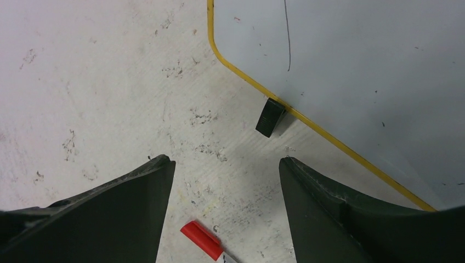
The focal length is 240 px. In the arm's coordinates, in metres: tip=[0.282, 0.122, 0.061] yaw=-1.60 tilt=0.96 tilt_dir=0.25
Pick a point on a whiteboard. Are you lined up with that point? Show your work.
Whiteboard: at (362, 66)
Where the gripper would land if lowered vertically: (251, 154)
Gap right in the image ≈ 0.086 m
Gap up in the image ≈ 0.068 m
Image right, in the arm's axes = (cos(yaw), sin(yaw)) = (cos(-1.60), sin(-1.60)) = (-0.029, -1.000)
Image up, in the arm's axes = (-sin(yaw), cos(yaw)) = (1.000, -0.029)
Move = gap right * image right + gap up * image up = 0.086 * (-0.029, -1.000) + 0.068 * (1.000, -0.029) = (0.066, -0.088) m
Goal = tip + move = (0.282, 0.122) + (0.066, -0.088) = (0.348, 0.034) m
Distance to move = sqrt(0.066^2 + (-0.088)^2) = 0.110 m
Lined up (within 0.02 m)? 0.110 >= 0.02, so no
